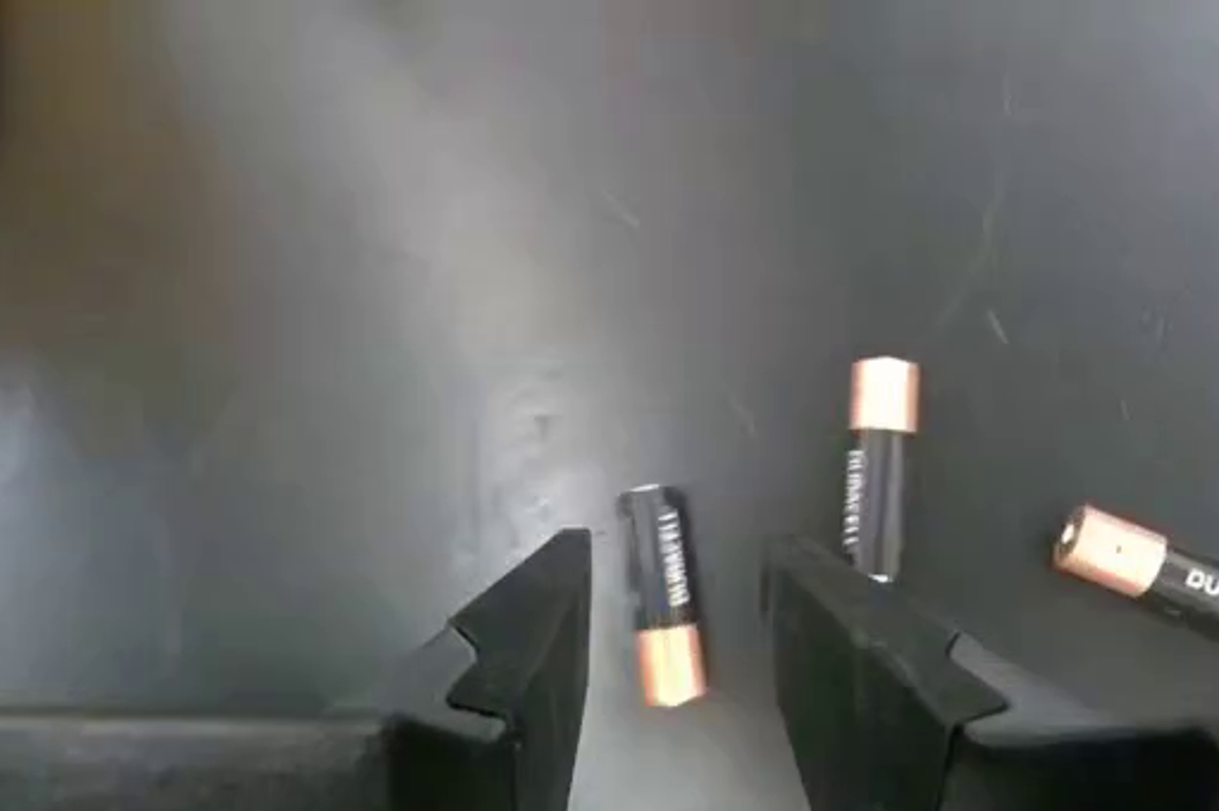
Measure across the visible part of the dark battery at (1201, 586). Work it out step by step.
Physical span ≈ 1.3 cm
Edge pixels: (1186, 622), (1212, 561)
Span in the image = √((1212 − 1186)² + (622 − 561)²) = 66 px
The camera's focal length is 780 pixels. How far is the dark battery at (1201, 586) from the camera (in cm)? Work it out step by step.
Distance from the camera = focal length × physical span ÷ span in the image = 780 × 1.3 ÷ 66 = 15.4 cm
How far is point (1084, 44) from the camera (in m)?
0.177
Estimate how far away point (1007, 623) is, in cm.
17.0
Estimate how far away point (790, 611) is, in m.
0.092
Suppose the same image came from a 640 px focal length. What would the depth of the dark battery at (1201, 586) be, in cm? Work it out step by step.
Distance from the camera = focal length × physical span ÷ span in the image = 640 × 1.3 ÷ 66 = 12.6 cm
